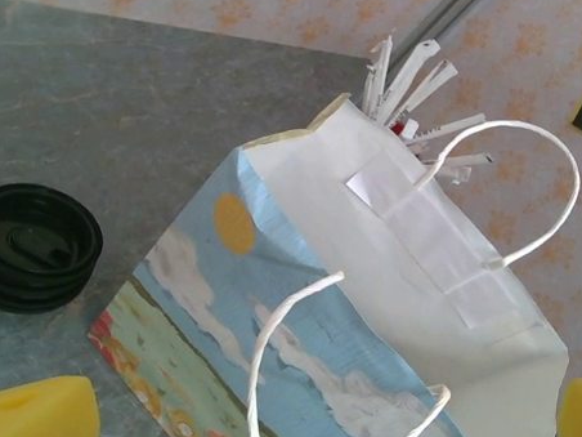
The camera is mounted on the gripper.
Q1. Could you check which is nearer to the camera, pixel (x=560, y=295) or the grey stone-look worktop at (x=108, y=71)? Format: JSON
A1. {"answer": "grey stone-look worktop at (x=108, y=71)"}

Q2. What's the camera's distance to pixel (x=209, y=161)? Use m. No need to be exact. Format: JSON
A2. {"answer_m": 0.58}

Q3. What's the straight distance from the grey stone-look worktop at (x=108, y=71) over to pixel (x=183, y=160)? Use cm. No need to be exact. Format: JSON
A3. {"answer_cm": 13}

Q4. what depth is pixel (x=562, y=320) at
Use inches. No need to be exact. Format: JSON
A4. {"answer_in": 28}

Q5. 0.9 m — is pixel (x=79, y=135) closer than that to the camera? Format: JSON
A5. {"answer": true}

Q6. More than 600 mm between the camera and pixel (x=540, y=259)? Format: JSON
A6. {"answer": true}

